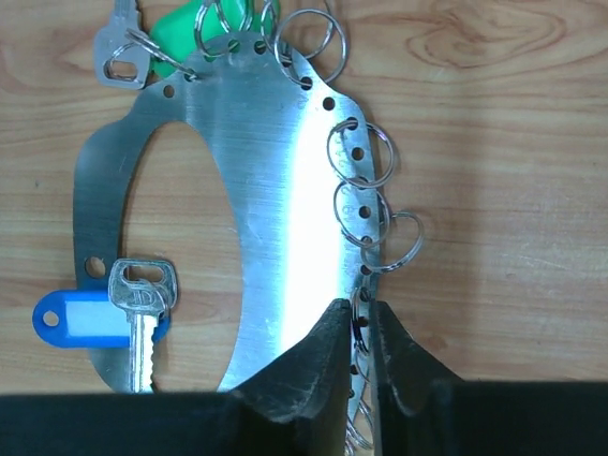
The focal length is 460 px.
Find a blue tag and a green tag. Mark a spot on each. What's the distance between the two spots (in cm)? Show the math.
Blue tag: at (77, 321), depth ≈ 17.3 cm
Green tag: at (172, 31), depth ≈ 15.4 cm
Difference in the image plane ≈ 11.0 cm
Depth difference = 17.3 - 15.4 = 1.9 cm
Distance = √(difference in the image plane² + depth difference²) = √(11.0² + 1.9²) = 11.2 cm
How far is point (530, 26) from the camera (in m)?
0.14
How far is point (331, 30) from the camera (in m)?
0.14
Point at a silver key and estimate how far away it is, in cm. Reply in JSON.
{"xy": [118, 53], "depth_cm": 15.9}
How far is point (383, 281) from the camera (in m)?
0.16
